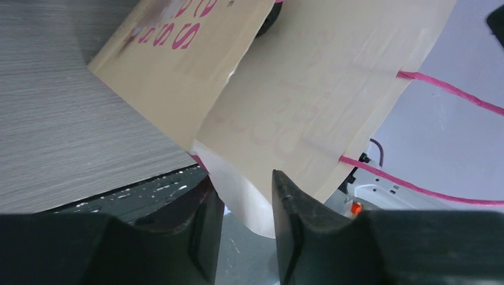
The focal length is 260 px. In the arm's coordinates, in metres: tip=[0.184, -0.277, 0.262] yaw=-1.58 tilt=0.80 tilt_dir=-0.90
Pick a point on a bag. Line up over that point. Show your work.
Bag: pixel (282, 111)
Going straight down, the gripper lands at: (129, 99)
Gap right in the image: about 0.082 m
Gap up in the image: about 0.012 m (measured parallel to the ground, though from here the point appears below the landing spot)
Image right, in the arm's axes = (cos(yaw), sin(yaw)) = (cos(-1.58), sin(-1.58)) = (-0.009, -1.000)
Image up, in the arm's axes = (-sin(yaw), cos(yaw)) = (1.000, -0.009)
Move = gap right * image right + gap up * image up = 0.082 * (-0.009, -1.000) + 0.012 * (1.000, -0.009) = (0.011, -0.082) m
New position = tip + move = (0.184, -0.277) + (0.011, -0.082) = (0.195, -0.359) m
Distance to move = sqrt(0.011^2 + (-0.082)^2) = 0.083 m
Already lined up (within 0.02 m)? 0.083 >= 0.02, so no
